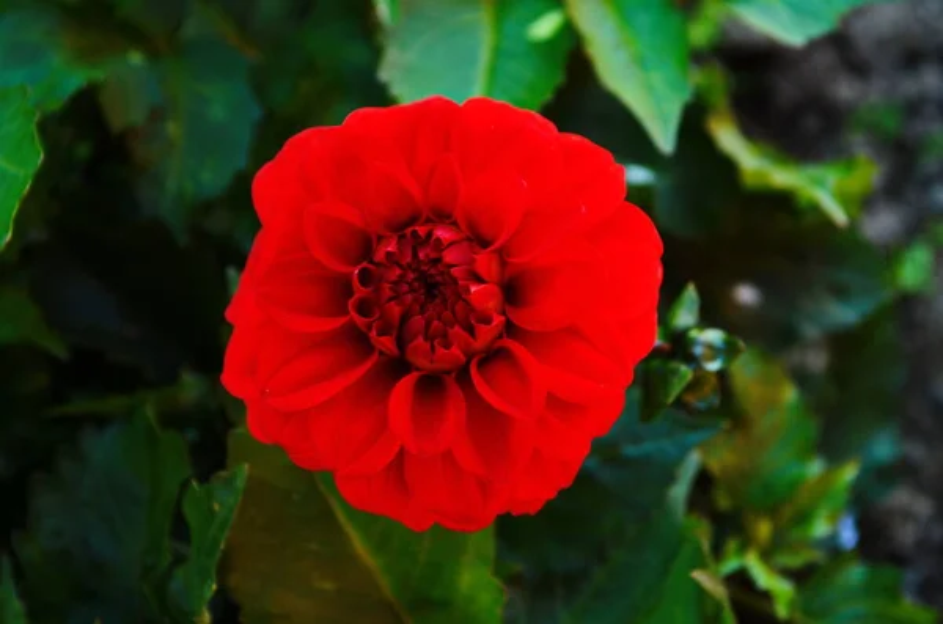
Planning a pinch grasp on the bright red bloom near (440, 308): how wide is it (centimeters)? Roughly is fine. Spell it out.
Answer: Nine centimetres.
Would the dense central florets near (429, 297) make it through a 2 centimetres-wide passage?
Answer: No.
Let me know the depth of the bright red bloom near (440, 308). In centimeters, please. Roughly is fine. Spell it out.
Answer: Thirty-two centimetres.
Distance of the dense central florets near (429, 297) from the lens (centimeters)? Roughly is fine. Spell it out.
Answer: Thirty-two centimetres.
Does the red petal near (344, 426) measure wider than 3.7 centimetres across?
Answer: No.
